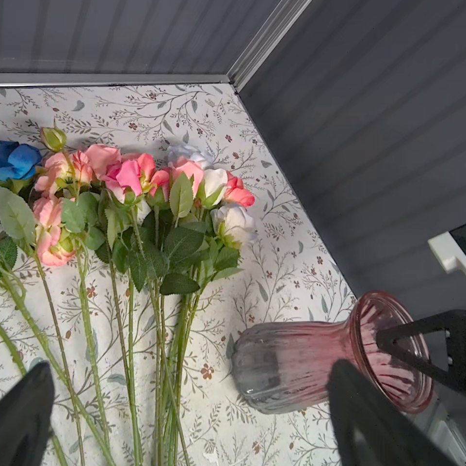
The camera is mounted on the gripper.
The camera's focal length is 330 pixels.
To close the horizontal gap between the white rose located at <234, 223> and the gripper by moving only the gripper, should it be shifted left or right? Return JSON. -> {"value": "right"}
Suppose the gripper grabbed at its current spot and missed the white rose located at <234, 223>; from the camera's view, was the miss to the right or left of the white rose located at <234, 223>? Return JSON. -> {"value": "left"}
